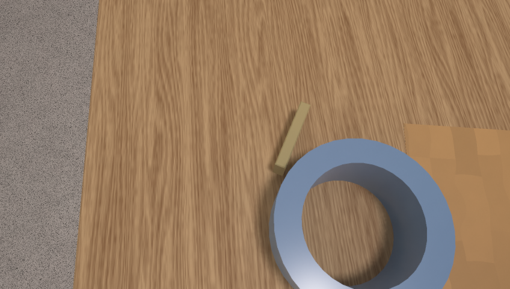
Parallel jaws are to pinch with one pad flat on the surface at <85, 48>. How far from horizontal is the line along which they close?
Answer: Around 90 degrees.
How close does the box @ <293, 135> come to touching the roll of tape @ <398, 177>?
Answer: Around 0.005 m.
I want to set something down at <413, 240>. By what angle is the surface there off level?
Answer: Around 90 degrees.
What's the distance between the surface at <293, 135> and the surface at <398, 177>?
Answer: Around 0.077 m.
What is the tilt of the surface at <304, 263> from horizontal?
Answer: Around 0 degrees.
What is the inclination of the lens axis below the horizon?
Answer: Around 70 degrees.
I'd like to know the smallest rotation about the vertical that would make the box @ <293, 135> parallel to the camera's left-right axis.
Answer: Around 67 degrees.
